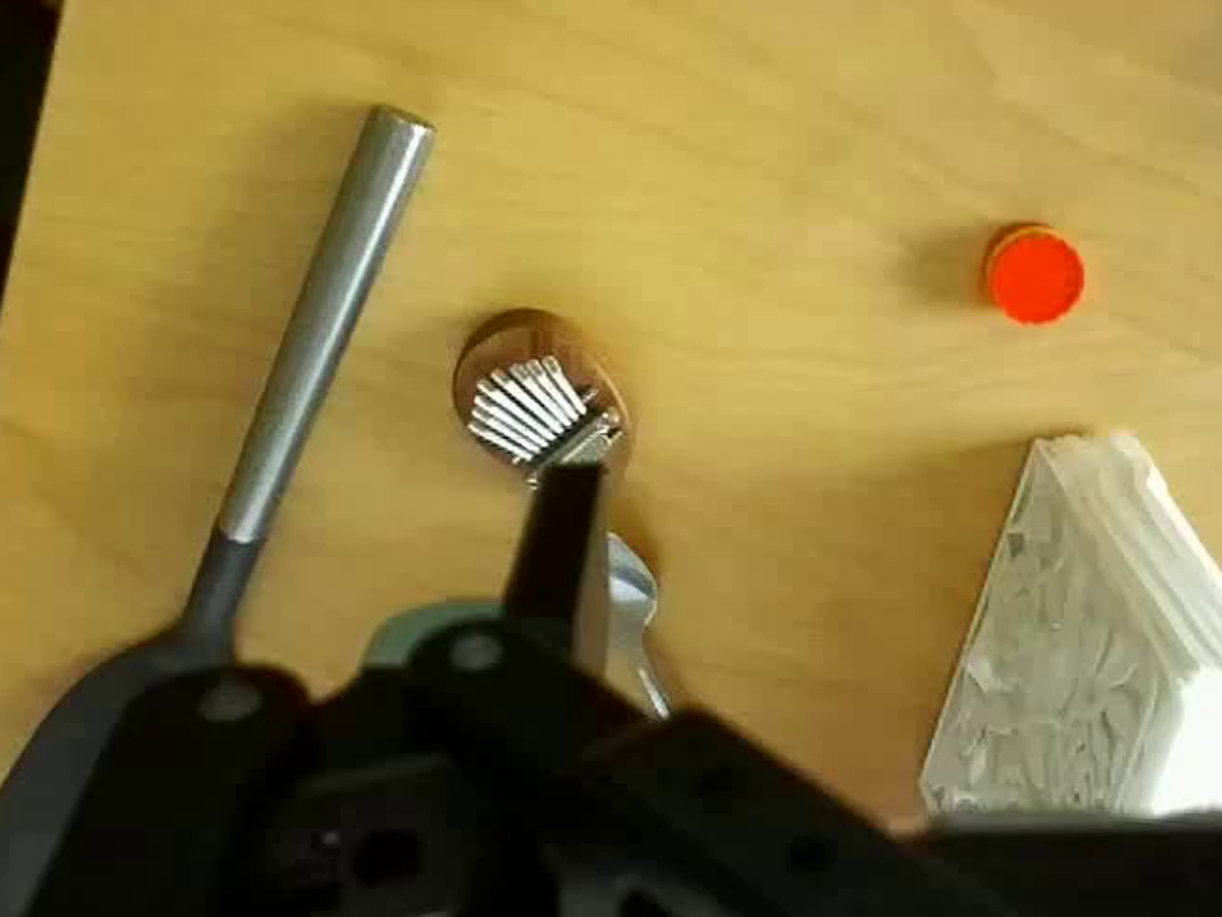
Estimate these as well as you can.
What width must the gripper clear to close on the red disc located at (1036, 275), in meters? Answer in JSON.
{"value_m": 0.037}
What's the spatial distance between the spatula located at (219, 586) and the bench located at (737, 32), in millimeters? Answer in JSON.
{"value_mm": 268}
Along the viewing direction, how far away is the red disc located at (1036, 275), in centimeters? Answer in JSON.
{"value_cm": 47.6}
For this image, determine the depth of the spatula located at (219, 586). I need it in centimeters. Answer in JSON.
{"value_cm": 49.5}
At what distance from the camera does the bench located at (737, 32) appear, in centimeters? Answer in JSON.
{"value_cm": 45.8}
